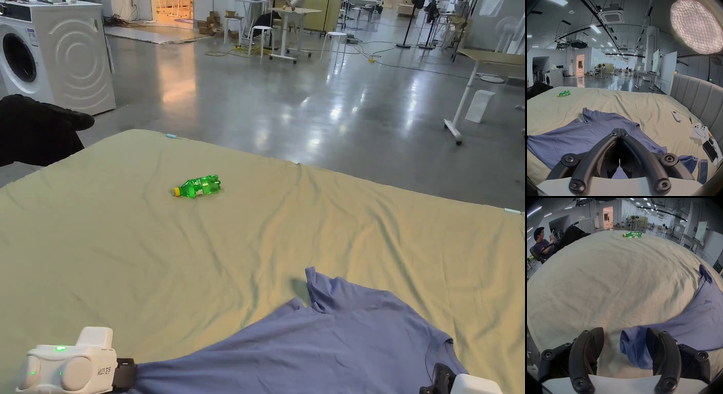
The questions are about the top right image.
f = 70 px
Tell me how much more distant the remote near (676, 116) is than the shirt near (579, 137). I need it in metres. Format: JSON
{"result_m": 0.224}
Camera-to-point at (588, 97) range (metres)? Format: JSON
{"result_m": 0.657}
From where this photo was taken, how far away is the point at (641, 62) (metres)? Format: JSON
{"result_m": 6.463}
